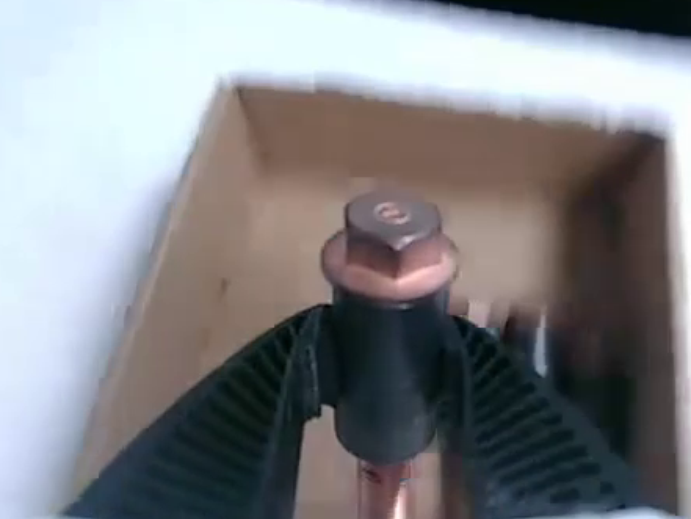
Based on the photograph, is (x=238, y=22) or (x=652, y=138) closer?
(x=652, y=138)

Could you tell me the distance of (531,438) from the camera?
0.316ft

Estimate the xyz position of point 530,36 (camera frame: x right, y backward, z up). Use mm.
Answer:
(82, -307, 99)

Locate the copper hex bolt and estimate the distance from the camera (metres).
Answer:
[390, 256], 0.111 metres

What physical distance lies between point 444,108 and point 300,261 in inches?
3.12

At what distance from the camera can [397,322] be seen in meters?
0.12

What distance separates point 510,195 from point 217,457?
7.53 inches

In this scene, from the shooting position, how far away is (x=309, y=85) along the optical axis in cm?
23.3

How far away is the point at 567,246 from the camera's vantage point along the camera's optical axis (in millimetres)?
256

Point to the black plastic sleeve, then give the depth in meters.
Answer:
(384,394), 0.123 meters

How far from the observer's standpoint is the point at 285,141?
0.26 m

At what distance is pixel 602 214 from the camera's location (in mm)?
257

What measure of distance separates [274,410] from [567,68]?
24.2 cm

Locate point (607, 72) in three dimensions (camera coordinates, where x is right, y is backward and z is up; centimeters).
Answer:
(11.2, -29.3, 8.0)

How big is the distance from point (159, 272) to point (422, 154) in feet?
0.33

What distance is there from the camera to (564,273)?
25.1 cm

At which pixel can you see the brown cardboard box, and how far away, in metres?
[196,308], 0.231 metres

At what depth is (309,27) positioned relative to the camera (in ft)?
1.06

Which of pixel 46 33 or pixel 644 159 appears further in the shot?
pixel 46 33

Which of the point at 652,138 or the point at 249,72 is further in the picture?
the point at 249,72
